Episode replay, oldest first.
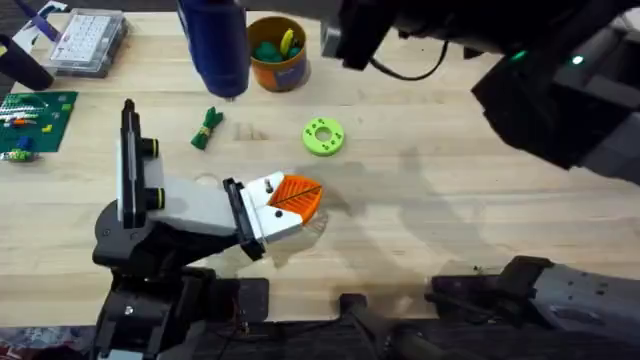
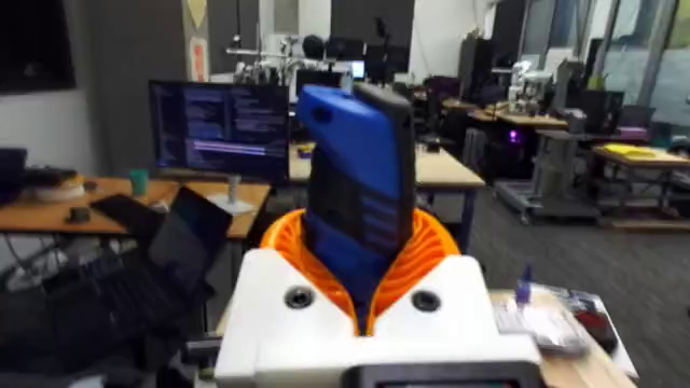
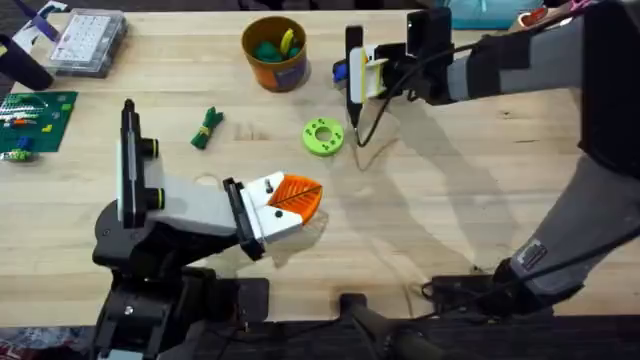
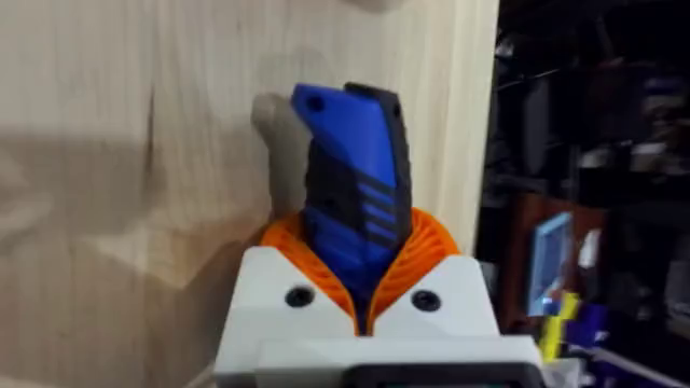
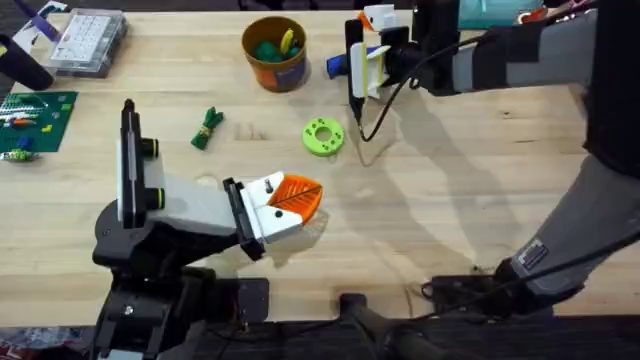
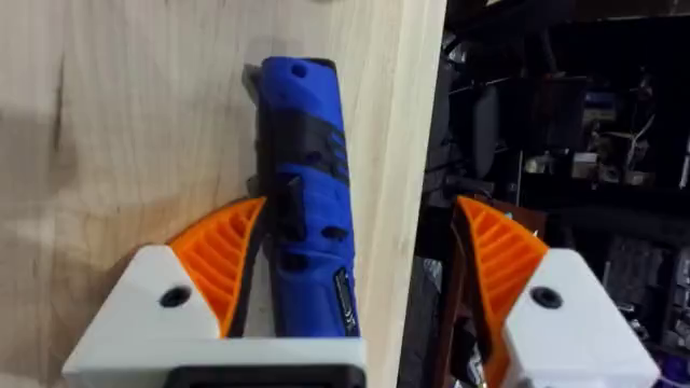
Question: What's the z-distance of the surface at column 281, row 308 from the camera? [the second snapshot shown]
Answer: 4.5 in

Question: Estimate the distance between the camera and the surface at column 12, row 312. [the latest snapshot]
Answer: 4.6 in

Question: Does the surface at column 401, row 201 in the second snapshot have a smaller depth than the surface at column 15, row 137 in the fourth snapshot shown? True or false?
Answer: False

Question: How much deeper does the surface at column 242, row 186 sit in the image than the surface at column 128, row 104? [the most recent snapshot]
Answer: 2.0 in

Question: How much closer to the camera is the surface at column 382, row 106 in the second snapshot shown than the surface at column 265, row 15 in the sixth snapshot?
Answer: 1.3 in

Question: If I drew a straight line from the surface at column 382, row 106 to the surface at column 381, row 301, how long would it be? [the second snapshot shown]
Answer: 2.7 in

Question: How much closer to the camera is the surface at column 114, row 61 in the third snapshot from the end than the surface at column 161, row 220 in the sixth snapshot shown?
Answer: 1.3 in

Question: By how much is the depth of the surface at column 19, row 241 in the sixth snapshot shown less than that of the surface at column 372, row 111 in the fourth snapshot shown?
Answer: 1.3 in

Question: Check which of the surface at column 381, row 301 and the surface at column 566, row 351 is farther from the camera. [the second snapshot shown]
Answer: The surface at column 566, row 351

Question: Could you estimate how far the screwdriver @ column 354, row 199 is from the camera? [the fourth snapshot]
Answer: 5.8 in

